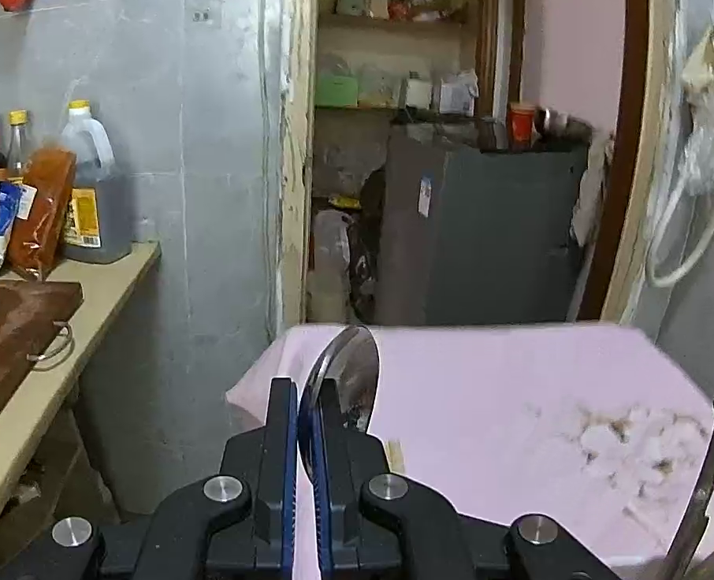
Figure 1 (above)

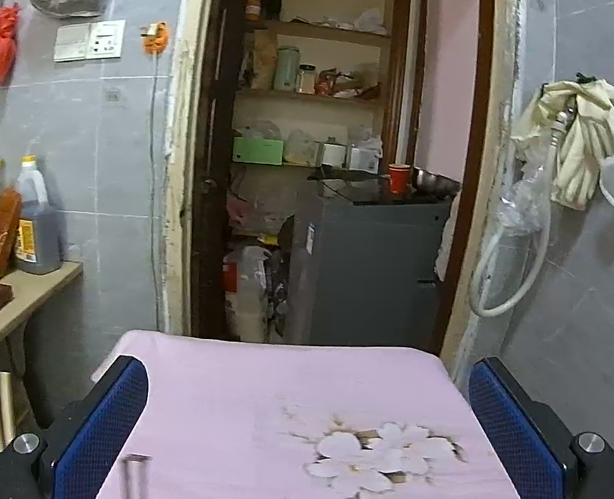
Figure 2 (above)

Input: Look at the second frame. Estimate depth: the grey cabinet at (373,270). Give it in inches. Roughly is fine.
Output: 50
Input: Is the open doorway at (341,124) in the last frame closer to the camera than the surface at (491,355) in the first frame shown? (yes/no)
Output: no
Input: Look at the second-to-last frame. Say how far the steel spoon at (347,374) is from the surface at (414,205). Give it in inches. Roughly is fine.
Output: 50
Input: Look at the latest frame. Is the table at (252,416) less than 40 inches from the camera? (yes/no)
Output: yes
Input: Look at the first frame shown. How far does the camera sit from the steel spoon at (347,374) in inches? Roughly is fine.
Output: 5
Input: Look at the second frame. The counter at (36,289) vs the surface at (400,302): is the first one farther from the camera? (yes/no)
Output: no
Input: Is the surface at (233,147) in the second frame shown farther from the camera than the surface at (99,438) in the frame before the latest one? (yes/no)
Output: yes
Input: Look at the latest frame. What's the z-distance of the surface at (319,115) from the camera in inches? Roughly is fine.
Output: 81
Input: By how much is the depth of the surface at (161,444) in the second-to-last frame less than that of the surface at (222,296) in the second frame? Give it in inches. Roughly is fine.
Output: 30
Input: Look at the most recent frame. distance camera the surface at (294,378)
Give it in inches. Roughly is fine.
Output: 21
